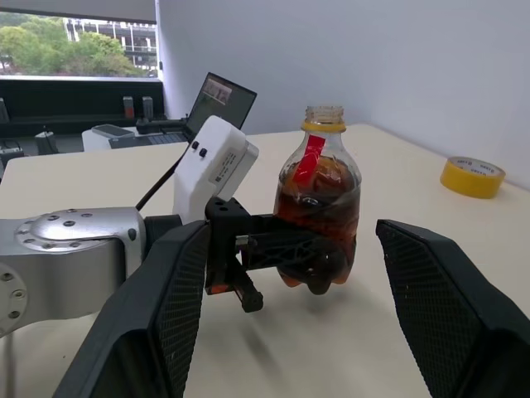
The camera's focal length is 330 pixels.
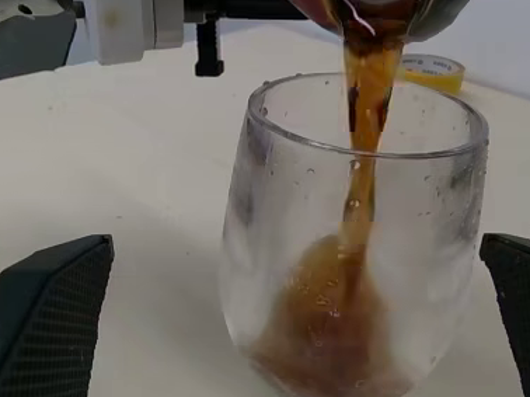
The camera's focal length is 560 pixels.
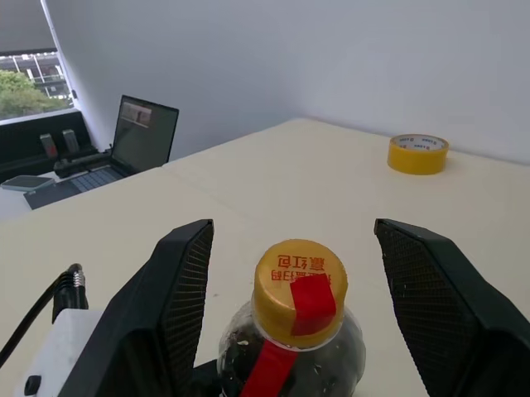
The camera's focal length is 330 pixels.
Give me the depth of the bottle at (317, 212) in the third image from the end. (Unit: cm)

24.4 cm

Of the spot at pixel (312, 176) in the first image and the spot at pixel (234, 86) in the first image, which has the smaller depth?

the spot at pixel (312, 176) in the first image

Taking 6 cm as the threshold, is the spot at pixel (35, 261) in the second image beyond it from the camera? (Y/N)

Y

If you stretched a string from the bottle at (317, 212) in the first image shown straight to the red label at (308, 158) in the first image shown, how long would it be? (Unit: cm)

4.1 cm

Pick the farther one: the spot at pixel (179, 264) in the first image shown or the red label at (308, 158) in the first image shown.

the red label at (308, 158) in the first image shown

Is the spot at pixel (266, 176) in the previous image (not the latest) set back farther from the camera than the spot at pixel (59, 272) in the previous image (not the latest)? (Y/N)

Y

